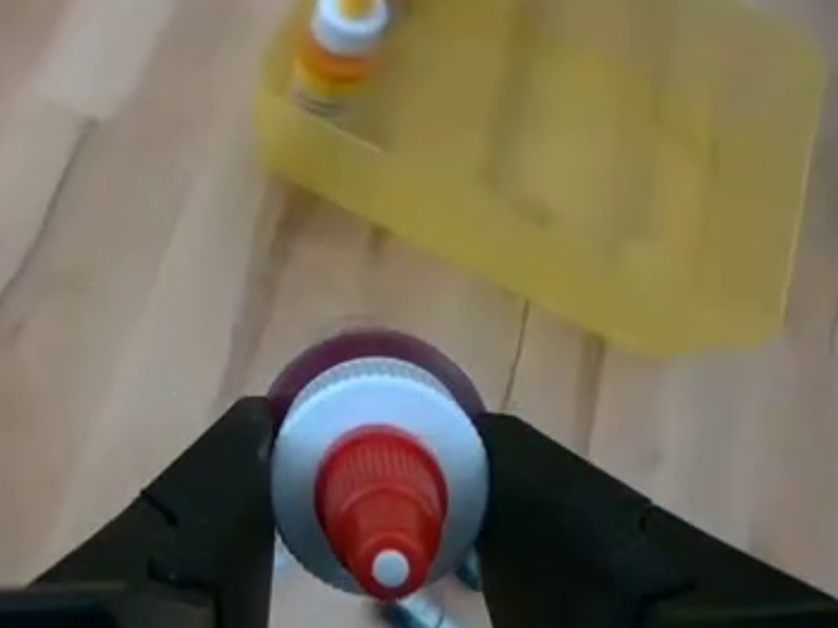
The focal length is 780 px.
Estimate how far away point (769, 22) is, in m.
0.40
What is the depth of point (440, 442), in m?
0.09
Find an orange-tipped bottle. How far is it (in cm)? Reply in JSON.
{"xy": [333, 68], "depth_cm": 31.1}
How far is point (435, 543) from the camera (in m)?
0.08
